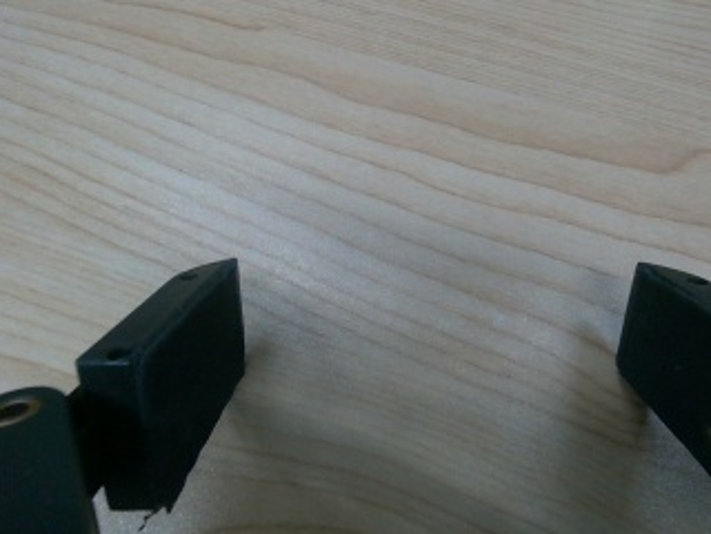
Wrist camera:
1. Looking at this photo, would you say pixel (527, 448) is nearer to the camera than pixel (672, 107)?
Yes.
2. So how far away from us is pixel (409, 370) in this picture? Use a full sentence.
Pixel (409, 370) lies at roughly 101 millimeters from the camera.
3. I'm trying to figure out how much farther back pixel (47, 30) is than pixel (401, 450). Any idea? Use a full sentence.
Subtracting the depth of pixel (401, 450) from that of pixel (47, 30) gives 65 millimeters.
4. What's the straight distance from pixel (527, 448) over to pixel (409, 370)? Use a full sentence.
The segment joining pixel (527, 448) and pixel (409, 370) has a length of 27 millimeters.
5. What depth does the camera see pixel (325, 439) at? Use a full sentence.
Pixel (325, 439) appears at a camera distance of 95 millimeters.
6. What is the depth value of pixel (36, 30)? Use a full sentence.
Measured from the camera, pixel (36, 30) is 159 millimeters away.
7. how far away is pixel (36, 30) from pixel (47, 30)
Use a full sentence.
distance from pixel (47, 30) to pixel (36, 30) is roughly 4 millimeters
